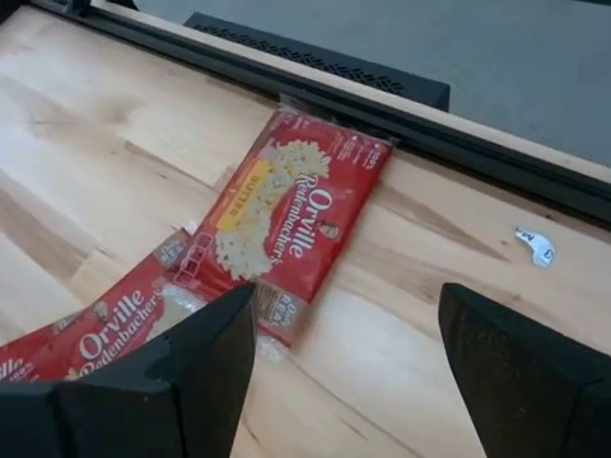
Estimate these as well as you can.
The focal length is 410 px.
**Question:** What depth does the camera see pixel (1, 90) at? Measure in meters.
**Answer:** I'd estimate 0.493 m.

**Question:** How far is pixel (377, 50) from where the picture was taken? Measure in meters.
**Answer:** Looks like 1.569 m.

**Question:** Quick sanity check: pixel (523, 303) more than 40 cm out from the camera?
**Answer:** no

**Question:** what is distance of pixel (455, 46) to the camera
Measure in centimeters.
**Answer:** Close to 148.1 cm.

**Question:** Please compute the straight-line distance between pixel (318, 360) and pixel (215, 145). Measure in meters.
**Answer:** 0.211 m or so.

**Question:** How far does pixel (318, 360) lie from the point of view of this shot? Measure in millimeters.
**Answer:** Somewhere near 263 mm.

